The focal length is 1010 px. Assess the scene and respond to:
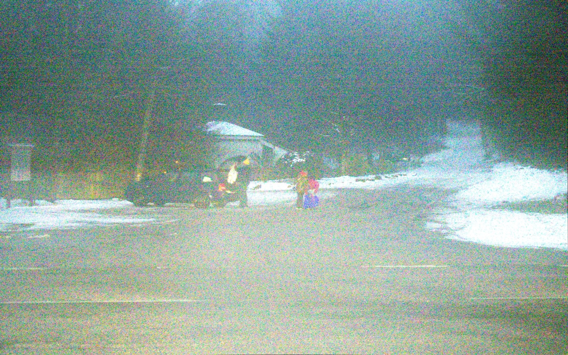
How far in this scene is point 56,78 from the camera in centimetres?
3715

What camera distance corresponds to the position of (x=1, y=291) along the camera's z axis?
11860 mm

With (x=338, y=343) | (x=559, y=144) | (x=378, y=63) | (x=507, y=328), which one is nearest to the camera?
(x=338, y=343)

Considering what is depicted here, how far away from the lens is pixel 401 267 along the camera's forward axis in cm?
1520

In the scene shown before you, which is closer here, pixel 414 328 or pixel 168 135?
pixel 414 328

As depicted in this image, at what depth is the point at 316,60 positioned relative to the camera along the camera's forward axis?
6804 cm

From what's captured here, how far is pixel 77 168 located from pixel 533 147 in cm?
1938

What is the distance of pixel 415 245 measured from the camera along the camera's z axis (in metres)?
20.1

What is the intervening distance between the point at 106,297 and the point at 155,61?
102 ft

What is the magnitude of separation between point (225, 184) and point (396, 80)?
106 feet

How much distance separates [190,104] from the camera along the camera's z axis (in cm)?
4462

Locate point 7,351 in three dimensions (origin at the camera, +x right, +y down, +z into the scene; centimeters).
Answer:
(-223, 144, 824)

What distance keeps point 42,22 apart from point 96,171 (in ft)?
38.8

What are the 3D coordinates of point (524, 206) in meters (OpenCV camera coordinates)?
(8.98, 1.21, 37.52)

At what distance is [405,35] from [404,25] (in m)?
1.53

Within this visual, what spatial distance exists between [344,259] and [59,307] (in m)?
6.63

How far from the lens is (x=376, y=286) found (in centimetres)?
1253

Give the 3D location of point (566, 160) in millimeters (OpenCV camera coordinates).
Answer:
(10111, -470, 36006)

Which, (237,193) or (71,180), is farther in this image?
(71,180)

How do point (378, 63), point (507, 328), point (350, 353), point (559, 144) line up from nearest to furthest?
point (350, 353) < point (507, 328) < point (559, 144) < point (378, 63)

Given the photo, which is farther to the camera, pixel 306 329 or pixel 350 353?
pixel 306 329

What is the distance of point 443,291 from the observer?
12.1m

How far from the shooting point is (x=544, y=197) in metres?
42.4
